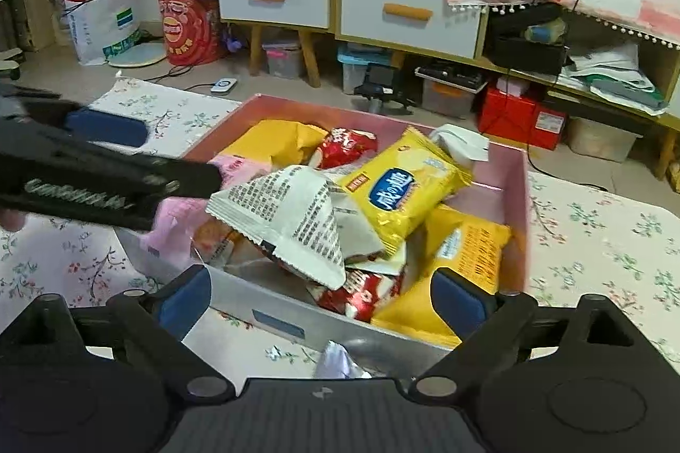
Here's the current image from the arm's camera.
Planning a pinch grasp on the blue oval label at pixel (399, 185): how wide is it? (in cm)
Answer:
~2.1 centimeters
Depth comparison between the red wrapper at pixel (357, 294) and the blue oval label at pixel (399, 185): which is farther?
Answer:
The blue oval label
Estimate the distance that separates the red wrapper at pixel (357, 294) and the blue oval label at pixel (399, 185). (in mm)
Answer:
~75 millimeters
